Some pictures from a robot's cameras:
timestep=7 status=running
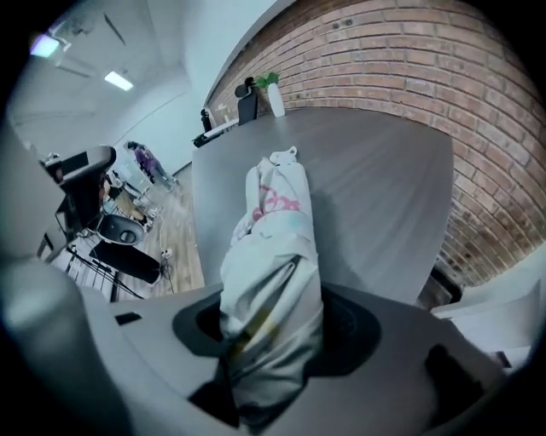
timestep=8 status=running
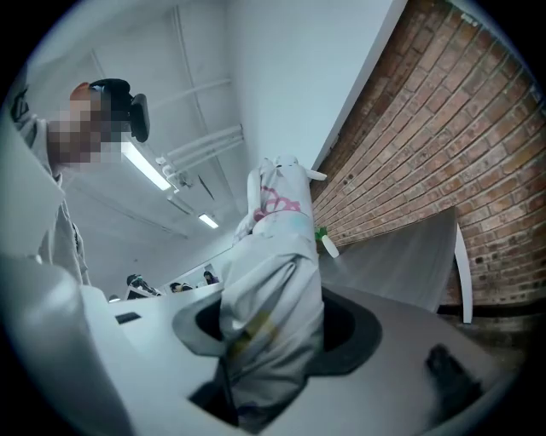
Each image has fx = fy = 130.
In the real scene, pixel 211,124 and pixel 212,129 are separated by 113 mm, point to point.
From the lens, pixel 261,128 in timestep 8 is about 1214 mm away.
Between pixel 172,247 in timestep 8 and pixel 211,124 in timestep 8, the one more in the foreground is pixel 211,124 in timestep 8.
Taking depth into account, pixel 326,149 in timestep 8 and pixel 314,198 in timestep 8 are 591 mm apart.
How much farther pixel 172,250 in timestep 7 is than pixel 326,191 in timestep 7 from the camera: 1199 mm.
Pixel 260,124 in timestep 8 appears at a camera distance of 1193 mm.
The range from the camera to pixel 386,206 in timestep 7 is 134 mm.
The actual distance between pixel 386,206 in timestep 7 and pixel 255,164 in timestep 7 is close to 274 mm.
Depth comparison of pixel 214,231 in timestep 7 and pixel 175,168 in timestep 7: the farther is pixel 175,168 in timestep 7.
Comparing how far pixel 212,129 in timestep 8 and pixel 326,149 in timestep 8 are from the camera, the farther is pixel 212,129 in timestep 8.
